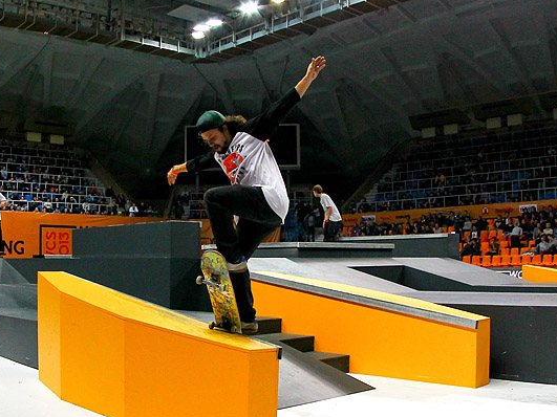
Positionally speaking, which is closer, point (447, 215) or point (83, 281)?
point (83, 281)

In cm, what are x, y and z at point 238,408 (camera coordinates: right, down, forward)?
(-19, 97, 291)

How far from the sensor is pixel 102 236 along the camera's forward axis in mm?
6997

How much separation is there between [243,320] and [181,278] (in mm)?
2050

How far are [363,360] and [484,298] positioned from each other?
4.34 ft

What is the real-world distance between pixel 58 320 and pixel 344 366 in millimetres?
2388

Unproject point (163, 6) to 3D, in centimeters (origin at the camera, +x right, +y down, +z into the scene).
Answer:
(-431, -753, 2242)

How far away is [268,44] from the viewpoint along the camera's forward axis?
21.4 meters

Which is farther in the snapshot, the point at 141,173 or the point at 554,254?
the point at 141,173

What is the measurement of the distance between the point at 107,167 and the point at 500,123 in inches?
670

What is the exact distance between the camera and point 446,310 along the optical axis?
15.6 feet

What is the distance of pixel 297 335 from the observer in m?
5.24

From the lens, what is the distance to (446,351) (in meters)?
4.69

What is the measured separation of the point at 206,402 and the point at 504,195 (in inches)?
819

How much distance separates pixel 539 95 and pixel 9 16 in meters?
18.6

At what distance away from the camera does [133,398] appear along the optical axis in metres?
3.28

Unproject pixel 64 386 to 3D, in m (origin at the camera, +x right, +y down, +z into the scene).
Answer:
(-1.41, 1.17, 3.91)

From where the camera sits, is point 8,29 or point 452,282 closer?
point 452,282

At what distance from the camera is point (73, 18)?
836 inches

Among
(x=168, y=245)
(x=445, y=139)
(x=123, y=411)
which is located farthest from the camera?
(x=445, y=139)

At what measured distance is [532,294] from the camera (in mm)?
5777

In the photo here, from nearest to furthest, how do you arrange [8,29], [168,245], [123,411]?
[123,411], [168,245], [8,29]

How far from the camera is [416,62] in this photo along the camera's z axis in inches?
902
